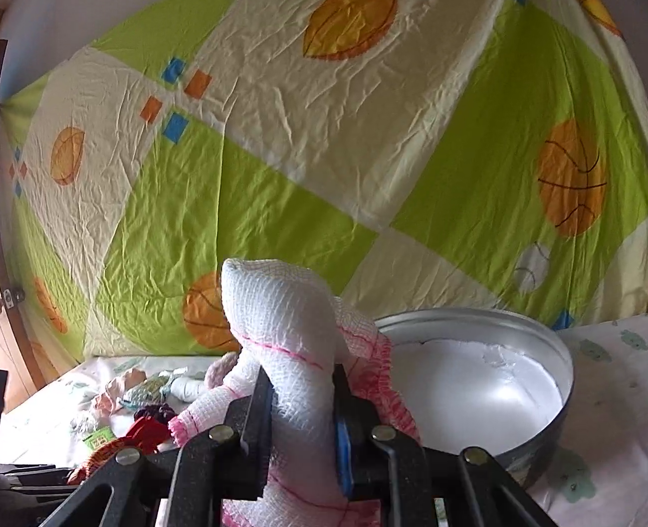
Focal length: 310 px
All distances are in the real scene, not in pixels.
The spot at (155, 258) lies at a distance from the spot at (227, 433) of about 44 centimetres.
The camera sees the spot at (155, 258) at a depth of 44 centimetres.
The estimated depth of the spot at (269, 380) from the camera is 11 centimetres.
